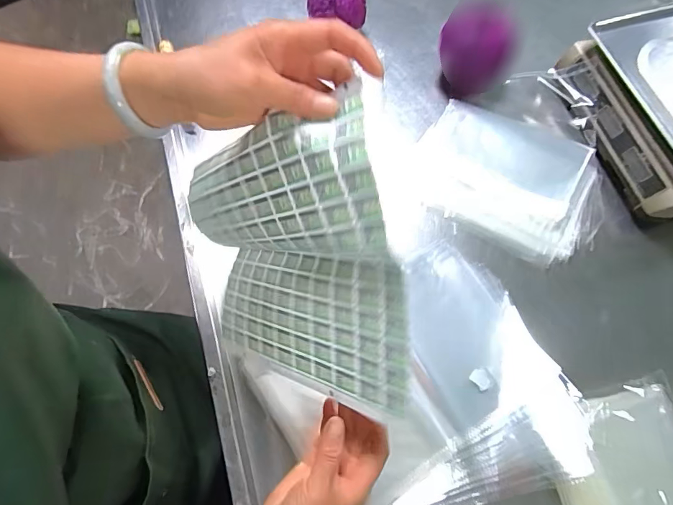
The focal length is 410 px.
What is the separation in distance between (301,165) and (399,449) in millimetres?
409

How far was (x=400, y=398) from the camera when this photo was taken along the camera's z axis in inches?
12.53

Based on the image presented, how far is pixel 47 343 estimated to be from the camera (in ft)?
0.872

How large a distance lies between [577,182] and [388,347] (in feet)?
1.766

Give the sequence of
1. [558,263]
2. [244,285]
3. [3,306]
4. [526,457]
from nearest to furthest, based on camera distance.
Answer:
[3,306]
[244,285]
[526,457]
[558,263]

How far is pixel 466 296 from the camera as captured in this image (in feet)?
2.037

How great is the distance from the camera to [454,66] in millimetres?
745

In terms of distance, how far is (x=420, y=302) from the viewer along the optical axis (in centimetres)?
61.0

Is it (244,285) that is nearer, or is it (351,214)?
(351,214)

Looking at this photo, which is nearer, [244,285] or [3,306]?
[3,306]

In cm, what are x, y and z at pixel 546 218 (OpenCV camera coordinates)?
(34.1, -5.6, 66.2)

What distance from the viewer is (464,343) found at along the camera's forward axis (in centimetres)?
58.6

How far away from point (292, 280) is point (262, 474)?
1.030ft

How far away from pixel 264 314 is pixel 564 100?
0.659 meters

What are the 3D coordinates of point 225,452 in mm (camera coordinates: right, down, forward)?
(-142, 254, 519)

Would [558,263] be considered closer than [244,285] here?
No

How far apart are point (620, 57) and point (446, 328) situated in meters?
0.543

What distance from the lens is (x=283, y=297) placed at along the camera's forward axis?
41.3cm

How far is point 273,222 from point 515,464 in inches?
17.56

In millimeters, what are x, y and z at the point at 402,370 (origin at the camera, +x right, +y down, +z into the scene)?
(50, 91, 312)

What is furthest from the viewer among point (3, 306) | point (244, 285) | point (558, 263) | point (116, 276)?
point (116, 276)

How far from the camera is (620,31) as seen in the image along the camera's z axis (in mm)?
682

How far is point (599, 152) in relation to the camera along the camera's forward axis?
2.312 ft
